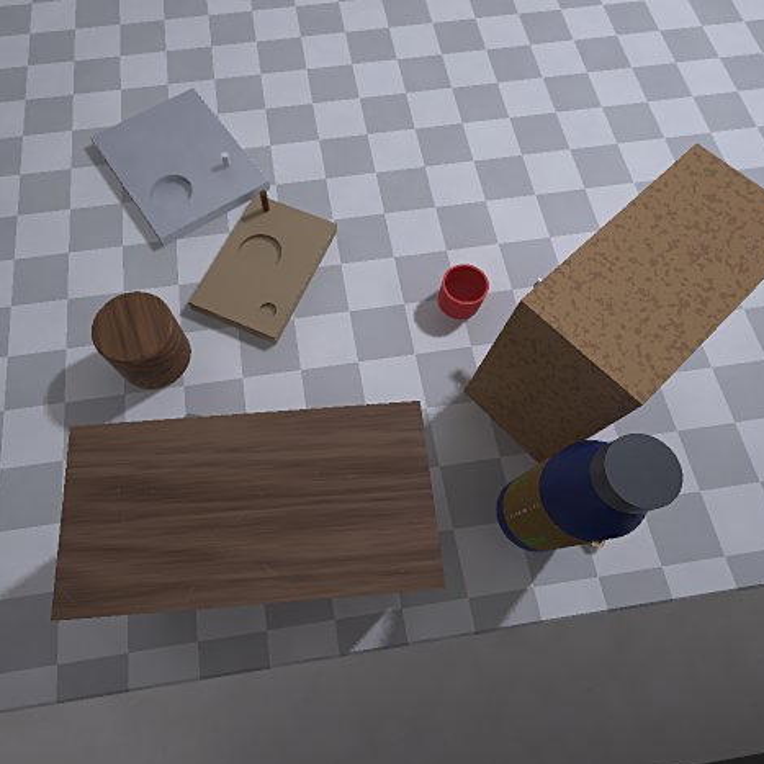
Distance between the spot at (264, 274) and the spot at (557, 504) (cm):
24.1
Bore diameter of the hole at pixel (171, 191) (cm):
3.2
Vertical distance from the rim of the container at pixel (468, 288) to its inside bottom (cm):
1.8
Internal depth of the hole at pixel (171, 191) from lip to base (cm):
0.5
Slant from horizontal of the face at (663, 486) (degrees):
0
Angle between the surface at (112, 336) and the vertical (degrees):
90
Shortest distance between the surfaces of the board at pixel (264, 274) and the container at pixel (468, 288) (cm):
8.7
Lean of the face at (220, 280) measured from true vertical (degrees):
90
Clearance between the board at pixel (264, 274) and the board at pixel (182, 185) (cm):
0.4
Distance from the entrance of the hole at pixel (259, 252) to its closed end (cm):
0.3
